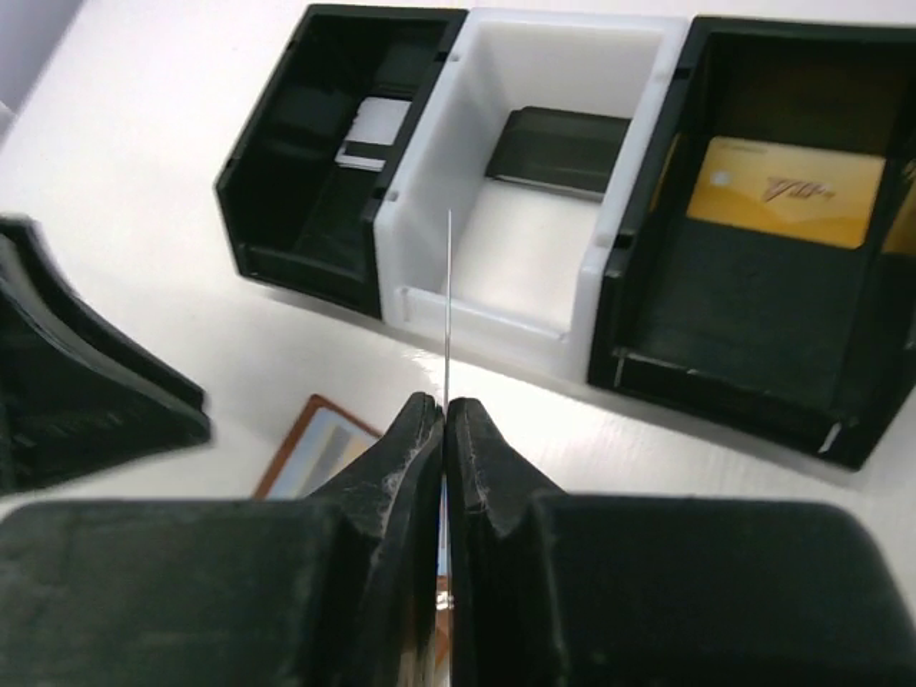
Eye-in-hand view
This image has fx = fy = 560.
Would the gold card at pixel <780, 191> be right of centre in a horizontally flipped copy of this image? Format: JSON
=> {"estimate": "no"}
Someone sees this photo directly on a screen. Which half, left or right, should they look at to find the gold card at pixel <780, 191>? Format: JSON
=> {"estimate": "right"}
